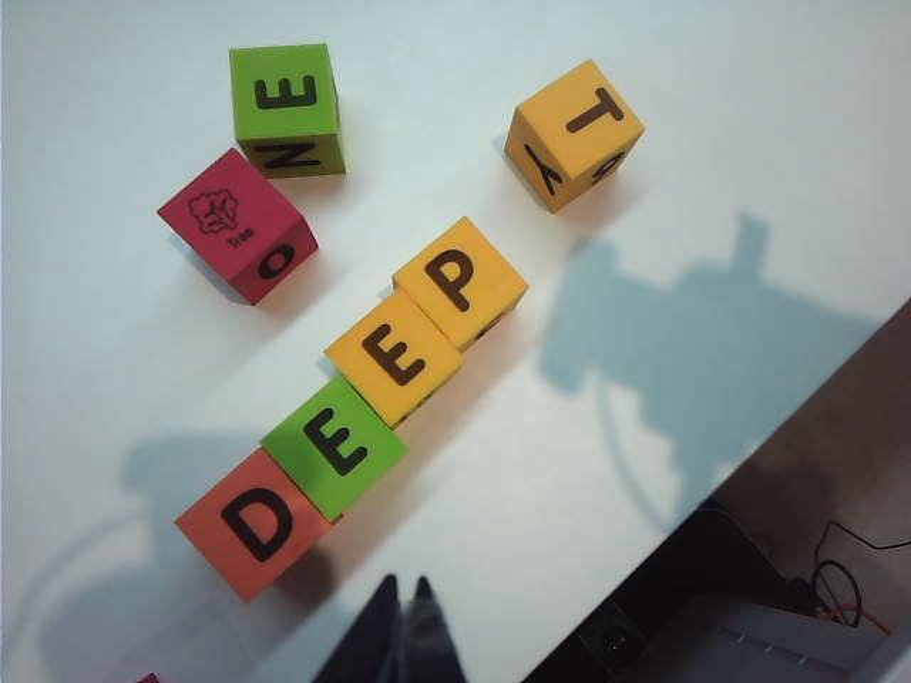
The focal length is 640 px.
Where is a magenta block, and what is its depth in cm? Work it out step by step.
Location: (238, 226)
Endpoints: (195, 178), (288, 274)
Apparent size = √((288 - 195)² + (274 - 178)²) = 134 px
Actual size ≈ 6.8 cm
Depth = focal length × actual size / apparent size = 640 × 6.8 / 134 = 32.5 cm
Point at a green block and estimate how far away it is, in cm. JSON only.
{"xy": [286, 108], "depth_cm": 33.5}
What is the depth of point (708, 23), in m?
0.419
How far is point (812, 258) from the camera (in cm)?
39.6
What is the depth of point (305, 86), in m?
0.338
